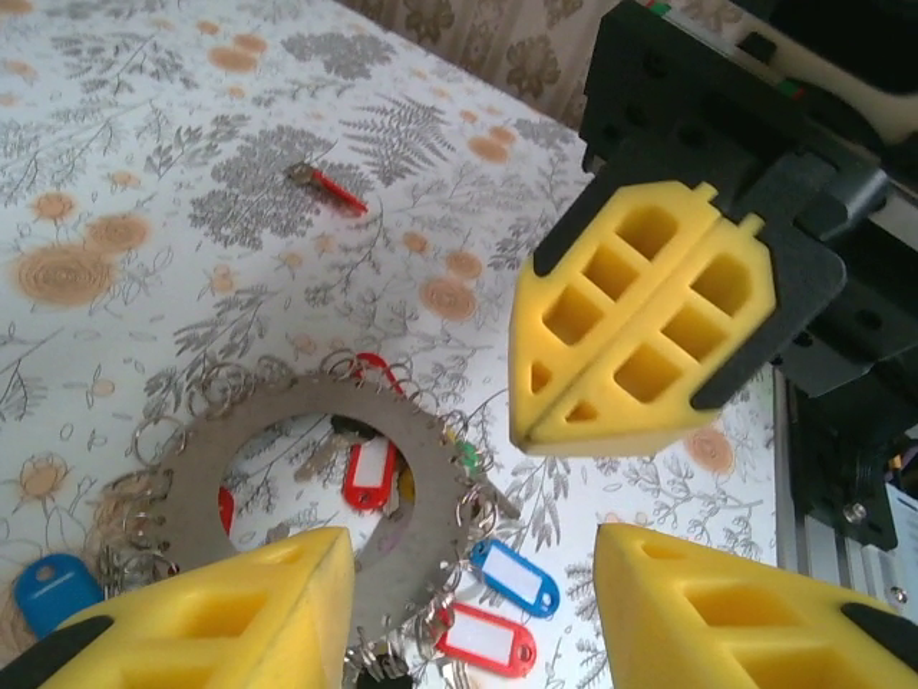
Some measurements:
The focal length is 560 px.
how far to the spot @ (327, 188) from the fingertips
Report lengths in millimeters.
359
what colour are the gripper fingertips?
Yellow
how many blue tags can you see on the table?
There are two blue tags.
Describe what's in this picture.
Yellow gripper fingers reach over a patterned tablecloth with a flat grey ring holding wire loops and coloured key tags, while a small red-handled item lies further back.
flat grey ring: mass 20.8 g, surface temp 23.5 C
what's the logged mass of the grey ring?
The grey ring's logged mass is 20.8 g.
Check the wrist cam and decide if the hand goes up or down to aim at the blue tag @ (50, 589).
down
